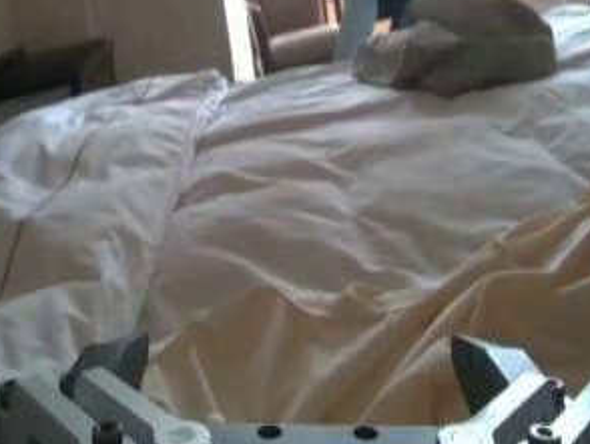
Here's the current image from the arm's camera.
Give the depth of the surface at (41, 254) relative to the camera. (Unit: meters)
Somewhere near 0.771 meters.
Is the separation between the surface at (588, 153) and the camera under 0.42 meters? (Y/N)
N.
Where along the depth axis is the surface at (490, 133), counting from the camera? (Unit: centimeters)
100.7 centimeters or so.
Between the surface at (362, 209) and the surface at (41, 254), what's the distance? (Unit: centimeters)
Around 40.8 centimeters.
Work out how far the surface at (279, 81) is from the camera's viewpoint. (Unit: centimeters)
Around 167.5 centimeters.
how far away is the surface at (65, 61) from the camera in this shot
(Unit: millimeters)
About 2969 millimeters.
